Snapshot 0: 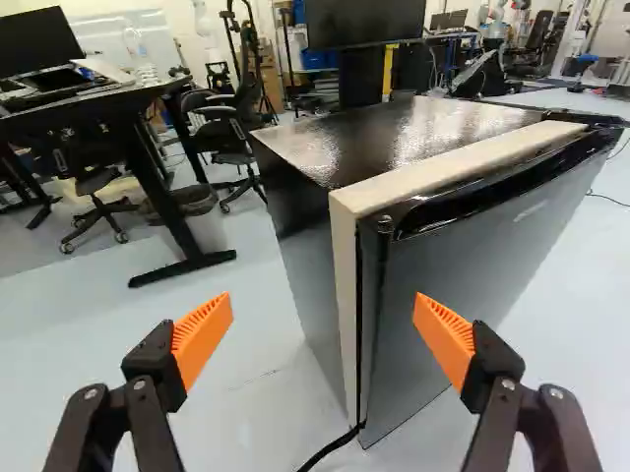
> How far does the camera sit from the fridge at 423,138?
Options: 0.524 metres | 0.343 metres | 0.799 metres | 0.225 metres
0.343 metres
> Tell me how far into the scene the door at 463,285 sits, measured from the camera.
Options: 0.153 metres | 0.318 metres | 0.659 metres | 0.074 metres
0.318 metres
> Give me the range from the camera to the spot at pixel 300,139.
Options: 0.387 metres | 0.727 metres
0.387 metres
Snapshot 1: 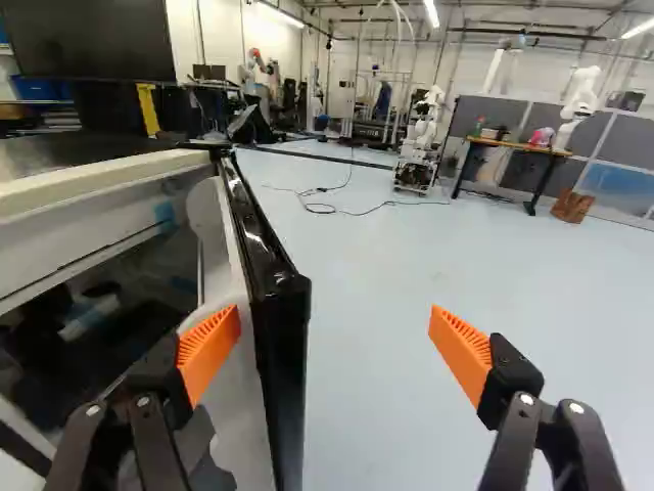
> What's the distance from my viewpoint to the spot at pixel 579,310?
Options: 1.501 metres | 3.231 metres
1.501 metres
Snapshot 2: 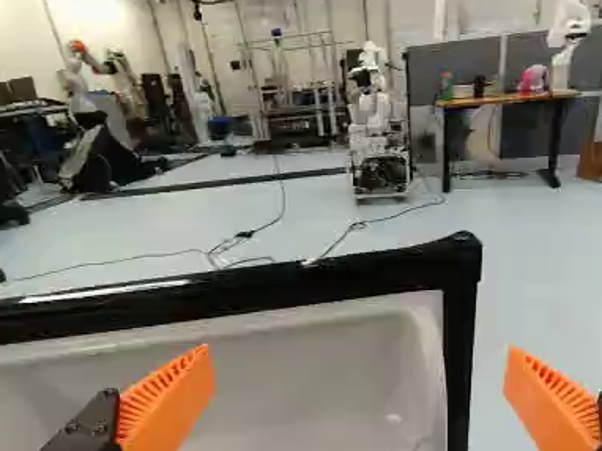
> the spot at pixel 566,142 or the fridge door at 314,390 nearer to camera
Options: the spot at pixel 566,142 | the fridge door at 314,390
the fridge door at 314,390
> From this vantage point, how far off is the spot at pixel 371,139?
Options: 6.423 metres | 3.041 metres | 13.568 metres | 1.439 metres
3.041 metres
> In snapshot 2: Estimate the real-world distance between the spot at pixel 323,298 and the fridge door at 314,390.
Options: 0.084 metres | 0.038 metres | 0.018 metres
0.084 metres
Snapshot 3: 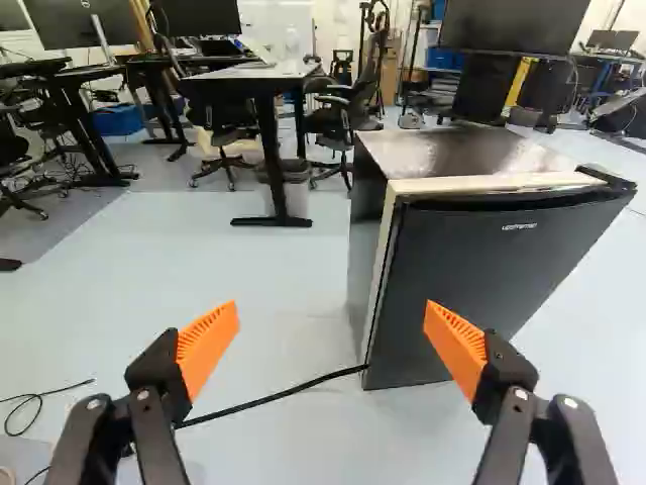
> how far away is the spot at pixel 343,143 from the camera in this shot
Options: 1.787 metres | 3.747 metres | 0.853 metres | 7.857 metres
1.787 metres
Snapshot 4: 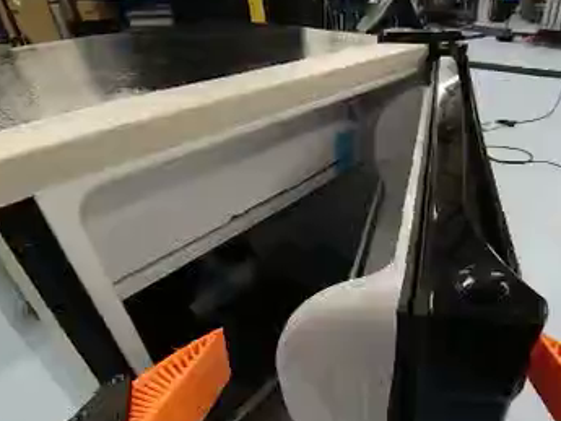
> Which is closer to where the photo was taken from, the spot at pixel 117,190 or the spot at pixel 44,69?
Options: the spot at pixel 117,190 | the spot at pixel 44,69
the spot at pixel 117,190
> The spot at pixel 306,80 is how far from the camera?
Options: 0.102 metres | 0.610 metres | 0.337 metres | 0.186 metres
0.337 metres
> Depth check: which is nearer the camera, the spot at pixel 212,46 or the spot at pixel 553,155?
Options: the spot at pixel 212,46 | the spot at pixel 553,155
the spot at pixel 212,46
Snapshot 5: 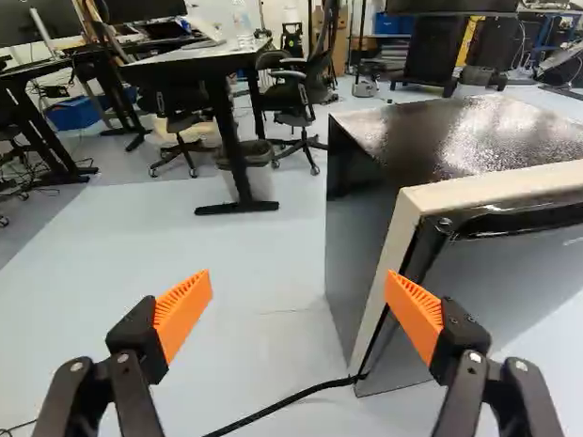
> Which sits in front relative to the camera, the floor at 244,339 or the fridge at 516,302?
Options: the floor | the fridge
the fridge
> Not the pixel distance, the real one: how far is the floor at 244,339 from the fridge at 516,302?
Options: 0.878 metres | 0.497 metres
0.878 metres
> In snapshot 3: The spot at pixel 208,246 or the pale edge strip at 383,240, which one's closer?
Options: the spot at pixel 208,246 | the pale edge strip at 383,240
the pale edge strip at 383,240
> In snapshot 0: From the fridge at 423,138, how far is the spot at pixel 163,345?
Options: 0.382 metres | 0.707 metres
0.382 metres
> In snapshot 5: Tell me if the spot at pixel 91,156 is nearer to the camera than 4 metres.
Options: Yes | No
Yes
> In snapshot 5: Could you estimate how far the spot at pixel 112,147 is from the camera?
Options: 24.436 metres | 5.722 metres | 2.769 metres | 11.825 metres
2.769 metres
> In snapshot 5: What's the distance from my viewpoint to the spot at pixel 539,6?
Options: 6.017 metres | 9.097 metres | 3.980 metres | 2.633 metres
3.980 metres
